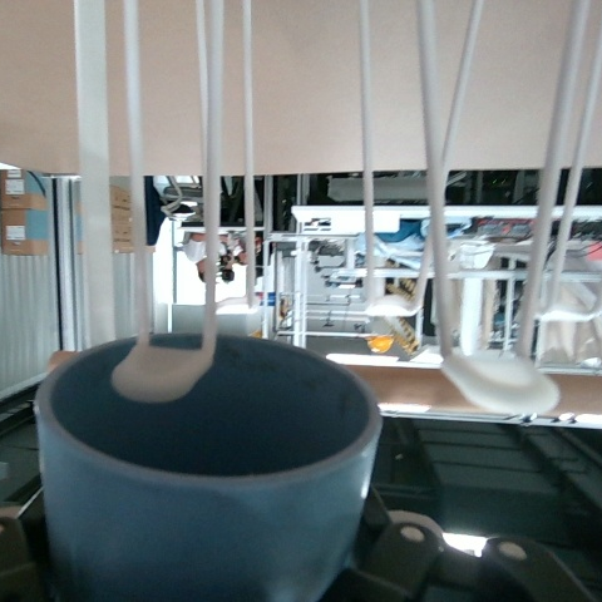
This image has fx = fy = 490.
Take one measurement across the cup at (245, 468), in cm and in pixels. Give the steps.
Real span ≈ 6.5 cm
Edges: (40, 468), (371, 468)
Apparent span = 371 − 40 = 331 px
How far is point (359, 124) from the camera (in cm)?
50.1
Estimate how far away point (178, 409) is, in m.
0.144
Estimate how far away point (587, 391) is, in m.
0.140
